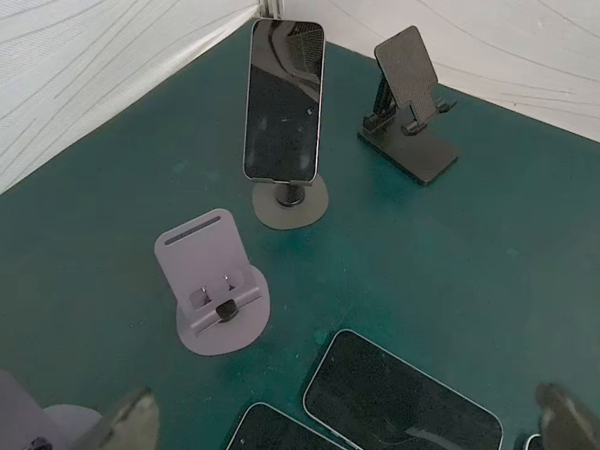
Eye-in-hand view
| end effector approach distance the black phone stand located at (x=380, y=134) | 0.426 m. |
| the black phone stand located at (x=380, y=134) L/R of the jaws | Right. |
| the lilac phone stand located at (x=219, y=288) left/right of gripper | Left. |
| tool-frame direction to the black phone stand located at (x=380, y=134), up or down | Down. |
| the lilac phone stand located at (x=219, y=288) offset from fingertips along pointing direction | 0.197 m. |
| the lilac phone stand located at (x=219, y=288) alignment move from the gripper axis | 0.097 m to the left, 0.136 m down. |
